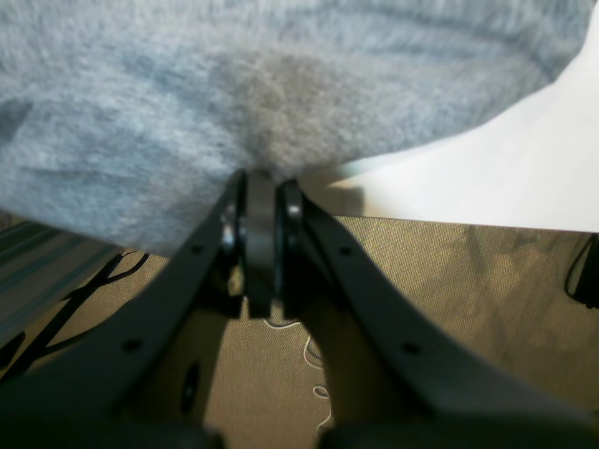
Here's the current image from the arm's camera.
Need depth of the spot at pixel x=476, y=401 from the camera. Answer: ~49 millimetres
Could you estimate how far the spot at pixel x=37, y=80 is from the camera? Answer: ~121 millimetres
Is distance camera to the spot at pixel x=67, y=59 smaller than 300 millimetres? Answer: Yes
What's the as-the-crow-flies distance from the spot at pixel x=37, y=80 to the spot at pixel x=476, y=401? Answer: ~164 millimetres
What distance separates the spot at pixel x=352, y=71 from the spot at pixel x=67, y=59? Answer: ~105 millimetres
